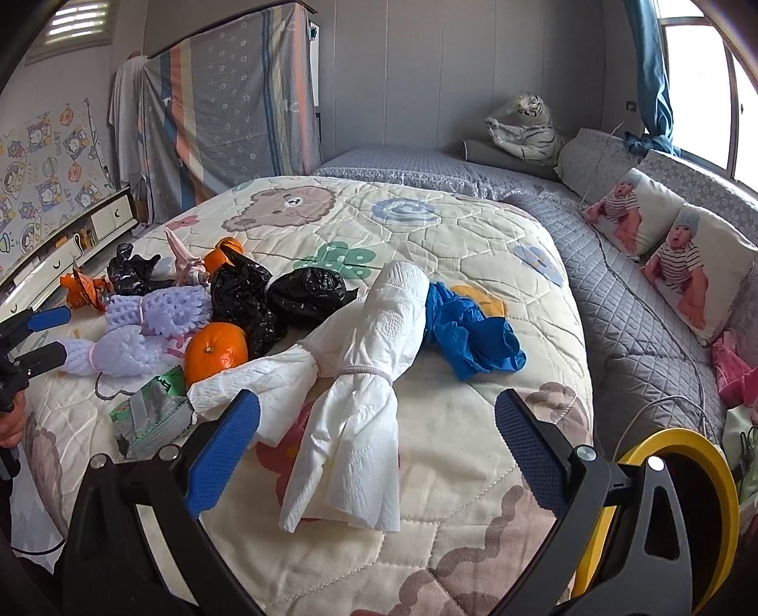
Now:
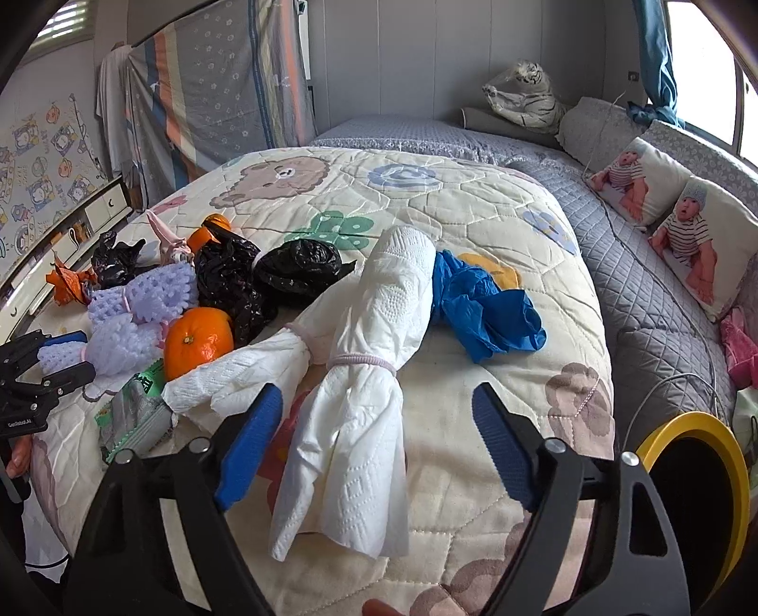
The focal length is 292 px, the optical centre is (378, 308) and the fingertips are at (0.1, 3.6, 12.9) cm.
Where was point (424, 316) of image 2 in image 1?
[417, 338]
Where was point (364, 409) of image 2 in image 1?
[366, 407]
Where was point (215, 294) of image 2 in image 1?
[230, 313]
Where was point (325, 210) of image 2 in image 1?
[331, 241]
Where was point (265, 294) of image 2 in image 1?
[277, 314]
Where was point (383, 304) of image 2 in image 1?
[383, 326]
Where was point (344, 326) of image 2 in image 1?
[349, 344]
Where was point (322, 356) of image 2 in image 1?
[329, 370]
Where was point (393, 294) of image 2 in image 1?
[392, 318]
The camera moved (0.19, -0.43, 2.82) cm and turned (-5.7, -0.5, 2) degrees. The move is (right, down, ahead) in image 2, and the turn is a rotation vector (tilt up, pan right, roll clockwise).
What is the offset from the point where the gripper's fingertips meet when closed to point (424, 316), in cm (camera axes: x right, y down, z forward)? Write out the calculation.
Same point in image 1: (417, 338)
Lens distortion: small
Corrected for the turn = (417, 338) rotated by (5.7, 0.5, -2) degrees = (420, 307)
Parallax in y = 307 - 316 = -9 px, too small to triangulate
Depth ≈ 14.9 cm
Right of the camera = (x - centre x) · depth / focal length = (424 - 378) · 14.9 / 292 = 2.3 cm
Down from the camera = (y - centre y) · depth / focal length = (316 - 308) · 14.9 / 292 = 0.4 cm
Offset = (right, down, depth) - fingertips = (2.3, 0.4, 14.9) - (0.1, 3.6, 12.9) = (2.2, -3.2, 2.0) cm
Between the fingers? no
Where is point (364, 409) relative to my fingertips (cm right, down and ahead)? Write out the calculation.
Same point in image 1: (366, 407)
Lens distortion: small
Corrected for the turn = (366, 407) rotated by (5.7, 0.5, -2) degrees = (372, 376)
Parallax in y = 376 - 409 = -33 px
Pixels from centre = 376 - 308 = 68 px
Depth = (focal length · move down - pixels from centre · move ahead) / parallax = (292 · (-0.43) - 68 · 2.82) / (-33) = (-125.56 - 191.76) / (-33) = -317.32 / (-33) = 9.6 cm
Right of the camera ≈ -0.5 cm
Down from the camera ≈ 3.5 cm
Offset = (right, down, depth) - fingertips = (-0.5, 3.5, 9.6) - (0.1, 3.6, 12.9) = (-0.6, -0.1, -3.3) cm
Between the fingers? maybe
